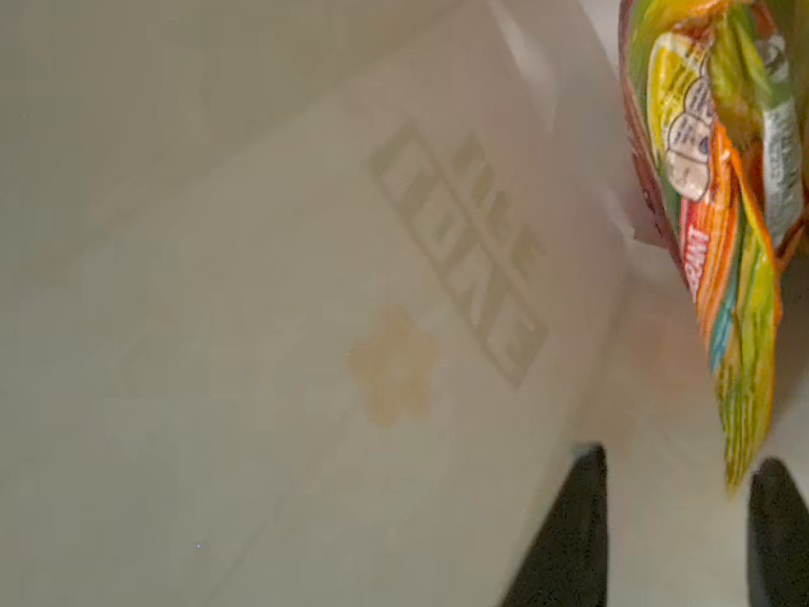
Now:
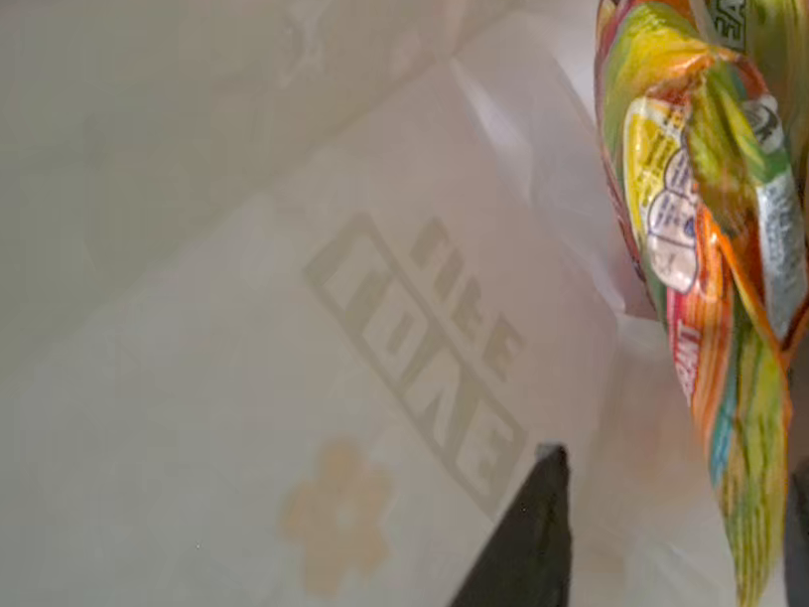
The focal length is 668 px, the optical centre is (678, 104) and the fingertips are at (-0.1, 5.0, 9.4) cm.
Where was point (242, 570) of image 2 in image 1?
[320, 396]
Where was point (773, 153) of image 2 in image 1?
[780, 84]
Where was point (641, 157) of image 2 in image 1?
[664, 84]
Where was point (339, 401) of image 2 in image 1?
[394, 275]
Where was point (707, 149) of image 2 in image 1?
[724, 75]
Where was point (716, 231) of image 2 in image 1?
[728, 147]
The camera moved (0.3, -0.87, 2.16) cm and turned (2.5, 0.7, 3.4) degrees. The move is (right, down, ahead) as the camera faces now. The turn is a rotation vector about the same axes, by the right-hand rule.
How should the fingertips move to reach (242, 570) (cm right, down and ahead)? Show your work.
In image 1: (320, 396)
Lens distortion: small
Without the rotation = (320, 396) rotated by (-2.5, -0.7, -3.4) degrees = (321, 455)
Parallax in y = 455 - 570 = -115 px
Pixels from centre = 455 - 104 = 351 px
Depth = (focal length * move down - pixels from centre * move ahead) / parallax = (668 * (-0.87) - 351 * 2.16) / (-115) = (-581.16 - 758.16) / (-115) = -1339.32 / (-115) = 11.6 cm
Right of the camera: about -7.5 cm
Down from the camera: about 7.6 cm
From the fingertips = (right, down, depth) - fingertips = (-7.5, 7.6, 11.6) - (-0.1, 5.0, 9.4) = (-7.4, 2.6, 2.2) cm
Between the fingers? no
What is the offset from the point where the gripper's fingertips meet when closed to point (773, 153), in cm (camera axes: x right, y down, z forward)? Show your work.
In image 1: (780, 84)
Lens distortion: small, but non-square pixels can throw off triangulation
Depth by eye: about 12.4 cm
Right of the camera = (x - centre x) * depth / focal length = (773 - 678) * 12.4 / 668 = 1.8 cm
Down from the camera = (y - centre y) * depth / focal length = (153 - 104) * 12.4 / 668 = 0.9 cm
From the fingertips = (right, down, depth) - fingertips = (1.8, 0.9, 12.4) - (-0.1, 5.0, 9.4) = (1.9, -4.1, 3.0) cm
Between the fingers? no
